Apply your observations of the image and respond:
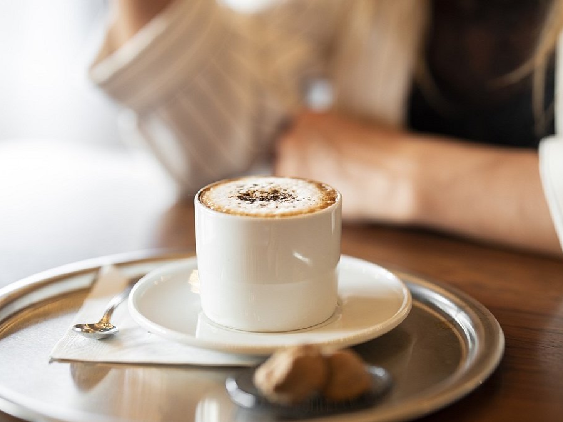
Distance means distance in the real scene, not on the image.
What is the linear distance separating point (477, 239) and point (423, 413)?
1.48ft

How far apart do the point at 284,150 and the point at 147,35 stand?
0.82ft

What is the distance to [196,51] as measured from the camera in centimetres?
94

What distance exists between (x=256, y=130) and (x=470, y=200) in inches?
13.5

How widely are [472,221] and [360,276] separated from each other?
0.26 meters

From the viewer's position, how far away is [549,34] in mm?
873

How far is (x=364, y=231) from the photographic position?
841 millimetres

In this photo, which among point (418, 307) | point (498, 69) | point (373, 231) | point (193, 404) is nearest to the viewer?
point (193, 404)

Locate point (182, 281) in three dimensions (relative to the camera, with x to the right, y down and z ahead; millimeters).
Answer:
(-82, 59, 580)

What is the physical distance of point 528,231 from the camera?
2.48ft

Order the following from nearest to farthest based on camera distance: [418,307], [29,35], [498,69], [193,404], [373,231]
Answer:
1. [193,404]
2. [418,307]
3. [373,231]
4. [498,69]
5. [29,35]

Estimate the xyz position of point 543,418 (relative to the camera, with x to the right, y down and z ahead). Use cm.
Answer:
(15, 12, 40)

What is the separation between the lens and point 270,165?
108 centimetres

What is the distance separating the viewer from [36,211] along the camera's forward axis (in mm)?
880

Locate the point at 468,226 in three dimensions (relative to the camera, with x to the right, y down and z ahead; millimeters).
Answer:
(214, 17, 801)

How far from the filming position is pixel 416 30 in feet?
3.46

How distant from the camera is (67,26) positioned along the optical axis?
1886 mm

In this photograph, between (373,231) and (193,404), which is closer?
(193,404)

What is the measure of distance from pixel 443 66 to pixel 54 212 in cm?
60

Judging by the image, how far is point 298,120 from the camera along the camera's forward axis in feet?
3.32

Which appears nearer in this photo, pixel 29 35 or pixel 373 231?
pixel 373 231

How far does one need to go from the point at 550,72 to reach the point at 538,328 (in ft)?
1.66
